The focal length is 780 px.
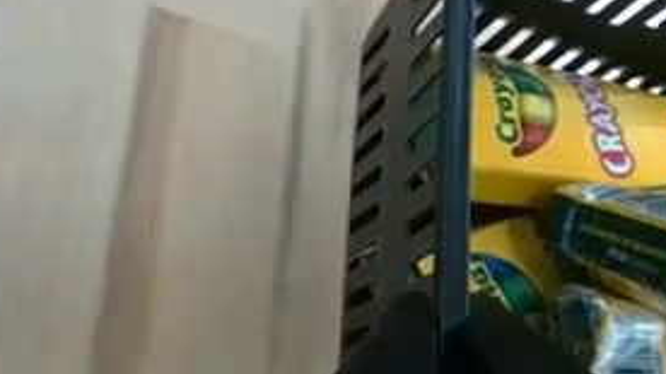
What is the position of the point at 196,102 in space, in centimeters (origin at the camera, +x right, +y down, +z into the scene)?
(-3.4, -2.1, 20.1)

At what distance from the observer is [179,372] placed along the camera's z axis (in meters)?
0.19

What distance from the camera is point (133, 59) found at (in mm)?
195

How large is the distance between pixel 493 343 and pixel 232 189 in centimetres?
12.4

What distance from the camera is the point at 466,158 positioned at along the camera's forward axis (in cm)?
10.4

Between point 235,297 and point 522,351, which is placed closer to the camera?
point 522,351

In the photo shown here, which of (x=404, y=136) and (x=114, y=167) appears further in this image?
(x=114, y=167)

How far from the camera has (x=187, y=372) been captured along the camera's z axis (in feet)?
0.62

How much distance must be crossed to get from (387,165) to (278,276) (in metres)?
0.08

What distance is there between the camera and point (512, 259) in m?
0.14

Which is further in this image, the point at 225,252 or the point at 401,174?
the point at 225,252

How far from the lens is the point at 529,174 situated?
0.468 ft

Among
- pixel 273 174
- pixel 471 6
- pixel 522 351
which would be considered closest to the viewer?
pixel 522 351

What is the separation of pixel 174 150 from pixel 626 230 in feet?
0.36

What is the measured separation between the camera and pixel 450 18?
113 mm

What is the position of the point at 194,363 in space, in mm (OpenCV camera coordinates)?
(-33, 42, 189)

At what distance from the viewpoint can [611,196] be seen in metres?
0.14

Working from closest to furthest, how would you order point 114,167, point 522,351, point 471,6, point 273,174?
point 522,351 < point 471,6 < point 114,167 < point 273,174

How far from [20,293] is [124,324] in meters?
0.02

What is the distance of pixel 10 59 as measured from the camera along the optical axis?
0.18m

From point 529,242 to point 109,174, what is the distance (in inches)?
3.86

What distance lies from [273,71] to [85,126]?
0.05m

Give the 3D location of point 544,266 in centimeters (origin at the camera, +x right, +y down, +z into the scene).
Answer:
(3.9, 1.5, 14.4)
